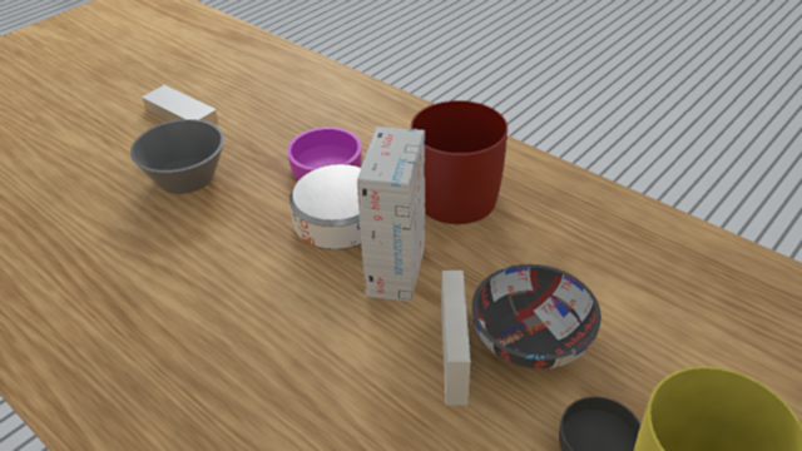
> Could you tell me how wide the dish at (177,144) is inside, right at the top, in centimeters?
8.3
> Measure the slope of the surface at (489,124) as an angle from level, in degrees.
89
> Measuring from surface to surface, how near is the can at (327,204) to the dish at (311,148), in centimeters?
1.0
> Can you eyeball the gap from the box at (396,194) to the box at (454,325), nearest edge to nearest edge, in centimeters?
2.8
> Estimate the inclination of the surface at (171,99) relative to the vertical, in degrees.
90
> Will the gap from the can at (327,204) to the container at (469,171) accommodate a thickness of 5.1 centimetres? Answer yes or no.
no
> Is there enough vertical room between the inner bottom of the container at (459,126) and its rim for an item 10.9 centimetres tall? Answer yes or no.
no
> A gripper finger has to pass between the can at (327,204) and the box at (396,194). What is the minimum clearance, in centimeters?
0.7
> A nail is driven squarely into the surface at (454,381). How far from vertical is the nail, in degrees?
90
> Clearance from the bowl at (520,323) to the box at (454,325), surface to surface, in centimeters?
0.6
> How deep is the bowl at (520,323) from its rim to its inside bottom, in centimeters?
2.9
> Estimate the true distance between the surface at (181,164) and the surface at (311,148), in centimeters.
13.2
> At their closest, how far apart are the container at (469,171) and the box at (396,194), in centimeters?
3.0
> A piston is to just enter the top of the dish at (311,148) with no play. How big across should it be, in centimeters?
6.7
